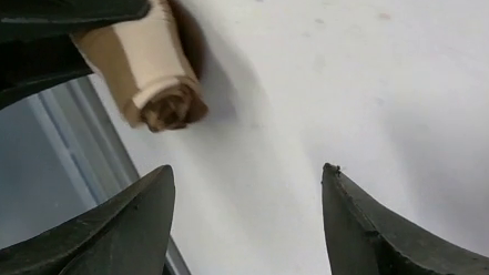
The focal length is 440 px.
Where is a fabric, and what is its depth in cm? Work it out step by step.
Position in the image: (138, 57)
Edge pixels: (101, 76), (177, 29)
Size in the image = sqrt((177 - 101)^2 + (76 - 29)^2) = 89 px
Actual size: about 4.6 cm
Distance = focal length * actual size / size in the image = 440 * 4.6 / 89 = 22.7 cm
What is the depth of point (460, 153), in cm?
19.1
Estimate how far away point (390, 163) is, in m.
0.213
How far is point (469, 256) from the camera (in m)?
0.075
